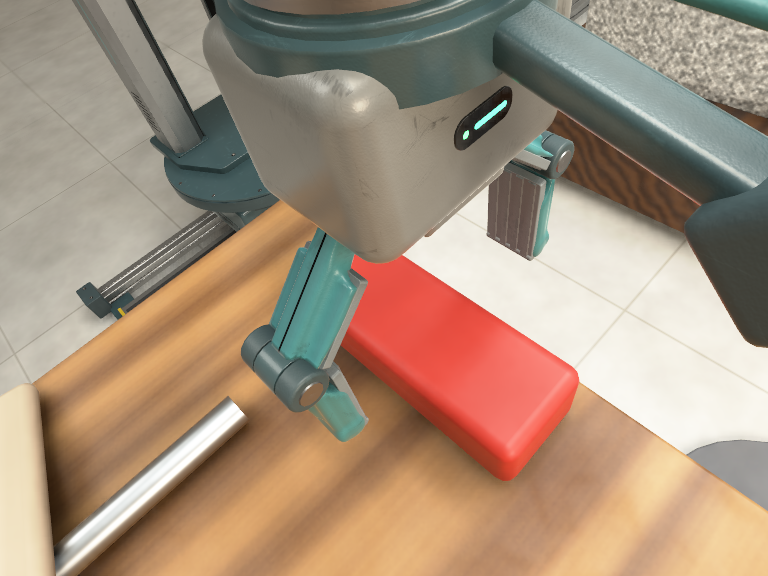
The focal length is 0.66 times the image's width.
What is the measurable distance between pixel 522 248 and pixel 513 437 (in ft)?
0.26

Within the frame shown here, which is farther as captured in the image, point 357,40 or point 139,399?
point 139,399

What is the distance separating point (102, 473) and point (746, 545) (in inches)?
10.87

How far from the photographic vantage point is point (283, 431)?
0.24 meters

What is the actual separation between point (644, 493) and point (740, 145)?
17.6cm

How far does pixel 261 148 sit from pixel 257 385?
169 mm

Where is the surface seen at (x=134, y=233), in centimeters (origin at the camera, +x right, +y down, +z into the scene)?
(-70.1, -15.3, 144.0)

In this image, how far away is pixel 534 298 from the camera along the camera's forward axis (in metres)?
1.11

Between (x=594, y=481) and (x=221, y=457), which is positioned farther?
(x=221, y=457)

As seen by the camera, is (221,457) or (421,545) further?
(221,457)

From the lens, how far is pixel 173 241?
1341 millimetres

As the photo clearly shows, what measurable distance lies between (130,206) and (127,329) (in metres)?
1.38

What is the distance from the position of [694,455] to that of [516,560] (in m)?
0.83

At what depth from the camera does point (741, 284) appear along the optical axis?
0.07m

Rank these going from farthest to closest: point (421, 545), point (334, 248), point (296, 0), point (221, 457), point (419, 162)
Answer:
point (221, 457), point (421, 545), point (334, 248), point (419, 162), point (296, 0)

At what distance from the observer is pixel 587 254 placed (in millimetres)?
1156

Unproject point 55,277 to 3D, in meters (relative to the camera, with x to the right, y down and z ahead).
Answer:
(-0.888, -0.028, 1.385)

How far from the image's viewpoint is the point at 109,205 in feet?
5.03

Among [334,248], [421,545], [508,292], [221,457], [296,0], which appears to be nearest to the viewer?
[296,0]

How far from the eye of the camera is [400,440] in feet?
0.77

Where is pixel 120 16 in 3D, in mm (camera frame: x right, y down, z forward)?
(-490, -505, 952)

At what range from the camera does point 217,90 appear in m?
1.82

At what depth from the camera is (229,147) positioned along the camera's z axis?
1174 mm
